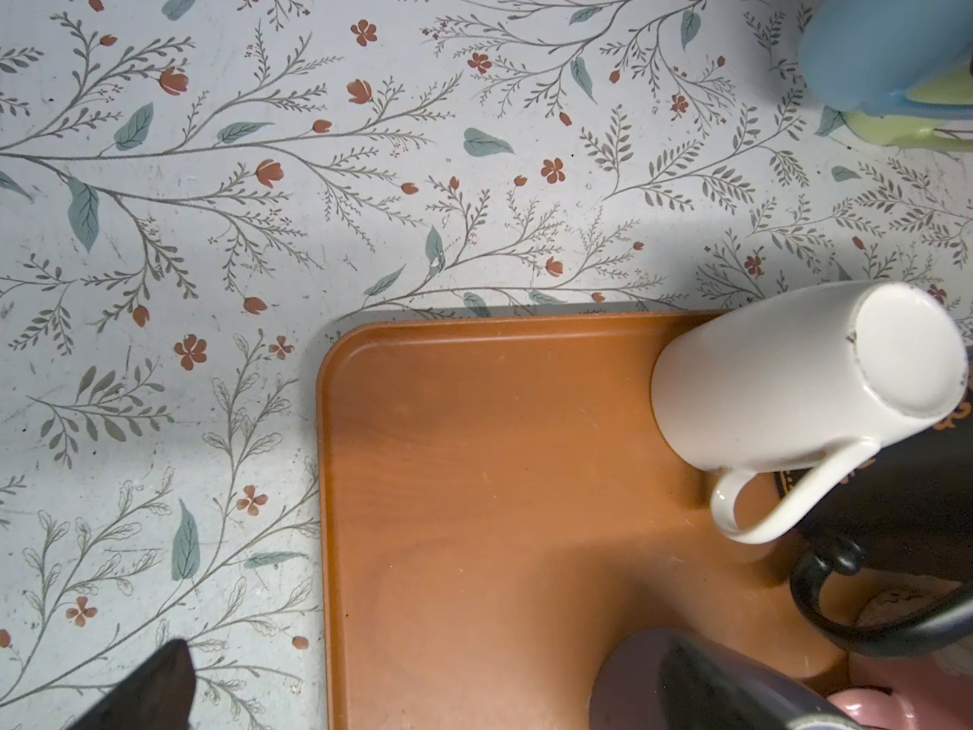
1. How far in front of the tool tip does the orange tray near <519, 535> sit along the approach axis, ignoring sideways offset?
Around 13.1 cm
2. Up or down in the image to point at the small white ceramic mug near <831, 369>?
Up
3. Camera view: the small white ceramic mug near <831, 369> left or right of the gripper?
Right
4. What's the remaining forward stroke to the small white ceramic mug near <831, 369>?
Around 10.4 cm
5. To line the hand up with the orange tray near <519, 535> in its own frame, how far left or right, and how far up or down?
Right: 5.3 cm and down: 8.5 cm
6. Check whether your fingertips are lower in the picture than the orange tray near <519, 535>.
Yes
